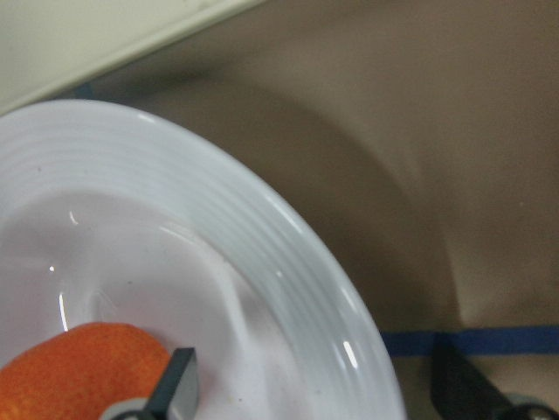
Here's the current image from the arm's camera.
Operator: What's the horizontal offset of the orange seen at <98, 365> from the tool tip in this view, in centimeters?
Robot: left by 7.8
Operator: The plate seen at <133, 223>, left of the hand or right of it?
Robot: left
